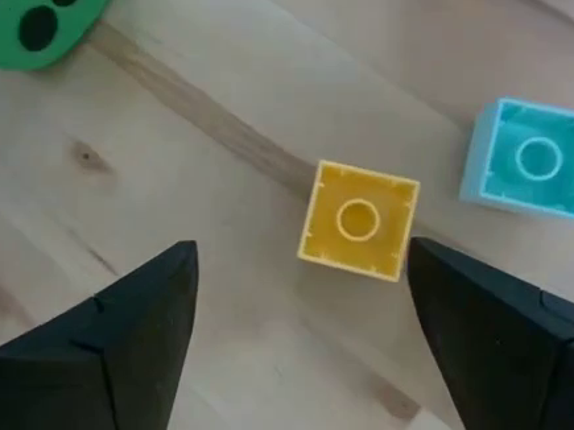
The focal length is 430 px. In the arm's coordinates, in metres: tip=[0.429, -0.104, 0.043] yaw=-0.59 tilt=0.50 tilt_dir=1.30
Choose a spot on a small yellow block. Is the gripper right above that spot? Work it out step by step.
Small yellow block: at (359, 219)
Where the gripper would land: (318, 259)
Gap right in the picture ≈ 0.012 m
Gap up in the picture ≈ 0.012 m
Picture right, in the arm's axes = (cos(yaw), sin(yaw)) = (cos(-0.59), sin(-0.59)) = (0.831, -0.556)
Picture up, in the arm's axes = (-sin(yaw), cos(yaw)) = (0.556, 0.831)
Move = gap right · picture right + gap up · picture up = 0.012 · (0.831, -0.556) + 0.012 · (0.556, 0.831) = (0.017, 0.003) m
Goal = tip + move = (0.429, -0.104) + (0.017, 0.003) = (0.446, -0.101) m
Length of the move = √(0.017² + 0.003²) = 0.017 m
Lined up (within 0.02 m)? 0.017 < 0.02, so yes
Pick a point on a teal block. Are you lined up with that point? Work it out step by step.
Teal block: at (535, 157)
Where the gripper would land: (318, 259)
Gap right in the picture ≈ 0.067 m
Gap up in the picture ≈ 0.031 m
Picture right, in the arm's axes = (cos(yaw), sin(yaw)) = (cos(-0.59), sin(-0.59)) = (0.831, -0.556)
Picture up, in the arm's axes = (-sin(yaw), cos(yaw)) = (0.556, 0.831)
Move = gap right · picture right + gap up · picture up = 0.067 · (0.831, -0.556) + 0.031 · (0.556, 0.831) = (0.073, -0.011) m
Goal = tip + move = (0.429, -0.104) + (0.073, -0.011) = (0.502, -0.115) m
Length of the move = √(0.073² + (-0.011)²) = 0.074 m
Lined up (within 0.02 m)? 0.074 ≥ 0.02, so no
